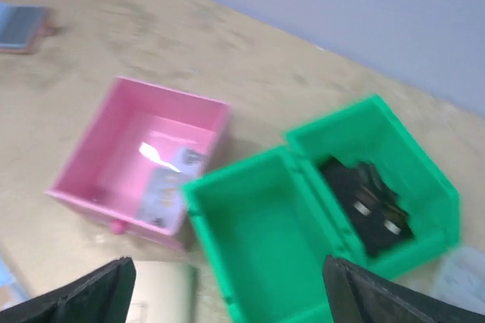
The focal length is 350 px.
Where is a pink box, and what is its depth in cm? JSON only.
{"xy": [146, 149], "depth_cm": 46.4}
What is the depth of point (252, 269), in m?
0.39
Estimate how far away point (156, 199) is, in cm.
43.2
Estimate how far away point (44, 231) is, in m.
0.43
